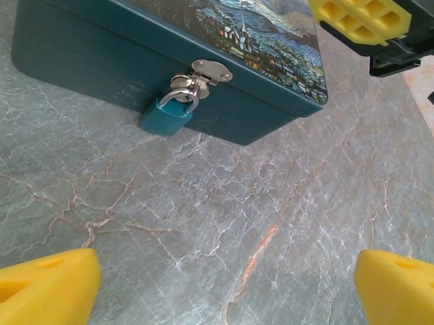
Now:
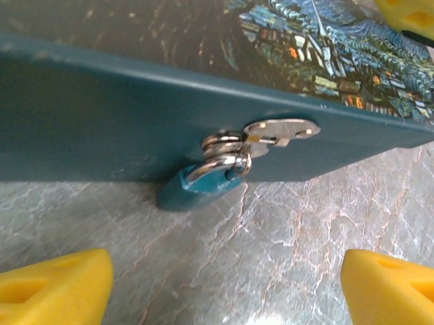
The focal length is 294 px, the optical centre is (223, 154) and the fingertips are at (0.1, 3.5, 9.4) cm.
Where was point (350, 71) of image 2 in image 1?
[255, 51]
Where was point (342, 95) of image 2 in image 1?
[245, 59]
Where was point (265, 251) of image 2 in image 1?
[211, 169]
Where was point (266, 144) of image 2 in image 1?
[205, 81]
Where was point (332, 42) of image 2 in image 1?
[248, 36]
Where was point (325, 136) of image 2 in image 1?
[238, 83]
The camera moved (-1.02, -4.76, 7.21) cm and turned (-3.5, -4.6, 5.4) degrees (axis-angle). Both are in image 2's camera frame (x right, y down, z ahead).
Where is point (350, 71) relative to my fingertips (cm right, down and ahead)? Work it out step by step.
In image 1: (255, 51)
Lens distortion: small
With the camera's turn undone = (255, 51) rotated by (3.5, 4.6, -5.4) degrees = (269, 25)
Parallax in x = 269 − 350 = -81 px
Pixels from centre = 269 − 223 = 46 px
Depth = (focal length × move right − pixels from centre × move ahead) / parallax = (294 × (-1.02) − 46 × 7.21) / (-81) = (-299.88 − 331.66) / (-81) = -631.54 / (-81) = 7.8 cm
Right of the camera = (x − centre x) × depth / focal length = (350 − 223) × 7.8 / 294 = 3.4 cm
Down from the camera = (y − centre y) × depth / focal length = (71 − 154) × 7.8 / 294 = -2.2 cm
From the fingertips = (right, down, depth) − fingertips = (3.4, -2.2, 7.8) − (0.1, 3.5, 9.4) = (3.3, -5.7, -1.6) cm
Between the fingers? no
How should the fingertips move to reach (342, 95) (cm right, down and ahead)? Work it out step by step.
In image 1: (245, 59)
Lens distortion: small
With the camera's turn undone = (245, 59) rotated by (3.5, 4.6, -5.4) degrees = (259, 35)
Parallax in x = 259 − 342 = -83 px
Pixels from centre = 259 − 223 = 36 px
Depth = (focal length × move right − pixels from centre × move ahead) / parallax = (294 × (-1.02) − 36 × 7.21) / (-83) = (-299.88 − 259.56) / (-83) = -559.44 / (-83) = 6.7 cm
Right of the camera = (x − centre x) × depth / focal length = (342 − 223) × 6.7 / 294 = 2.7 cm
Down from the camera = (y − centre y) × depth / focal length = (95 − 154) × 6.7 / 294 = -1.3 cm
From the fingertips = (right, down, depth) − fingertips = (2.7, -1.3, 6.7) − (0.1, 3.5, 9.4) = (2.6, -4.8, -2.7) cm
Between the fingers? no
